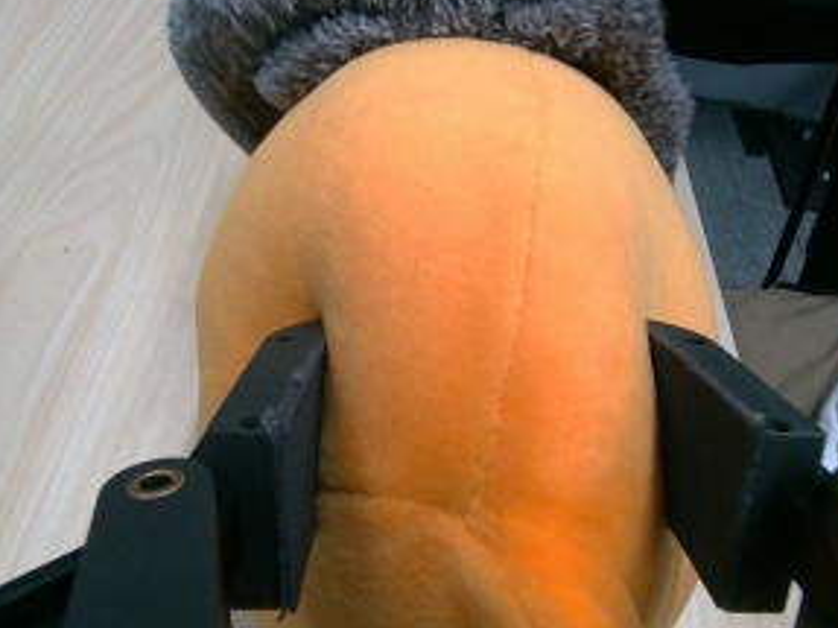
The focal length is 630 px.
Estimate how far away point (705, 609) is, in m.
0.16
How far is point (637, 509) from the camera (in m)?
0.09
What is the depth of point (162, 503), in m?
0.06
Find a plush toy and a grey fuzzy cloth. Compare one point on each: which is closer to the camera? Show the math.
Plush toy: pixel (454, 217), depth: about 8.8 cm
Grey fuzzy cloth: pixel (264, 30), depth: about 14.2 cm
Compare the depths: 8.8 < 14.2
Answer: plush toy
